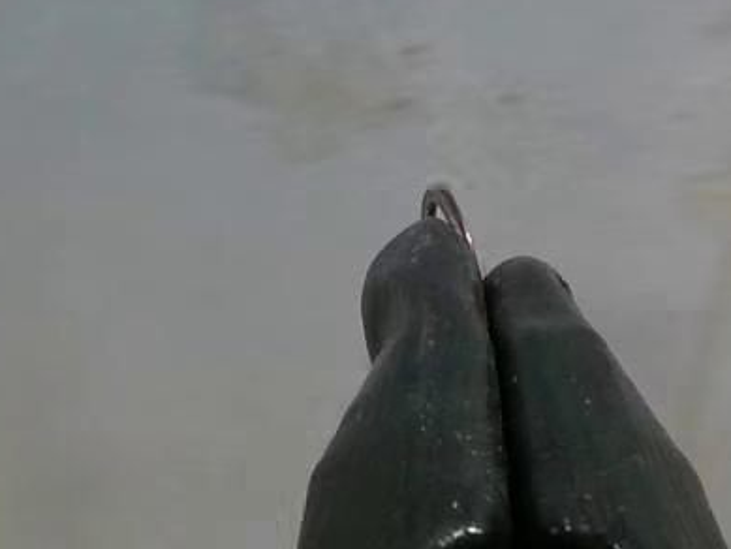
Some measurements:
Estimate depth: the spot at (x=247, y=79). Use mm. Just the number.

397

I need the actual distance from the spot at (x=684, y=294) to the spot at (x=570, y=4), not the on-screen one. Use mm. Just the number.

154

Is the spot at (x=564, y=427) at a shallower depth than the spot at (x=684, y=294)? (Y/N)

Y

hey which is further back, the spot at (x=465, y=420) or the spot at (x=570, y=4)

spot at (x=570, y=4)

How far back from the lens is the spot at (x=692, y=226), in mm? Just the number.

362

How far into the scene is the spot at (x=335, y=115), counting from the camera, in mm? Just the number.

391

What is the Euclidean distance between the spot at (x=335, y=115) and the spot at (x=564, y=427), in mm? Just the number.

343

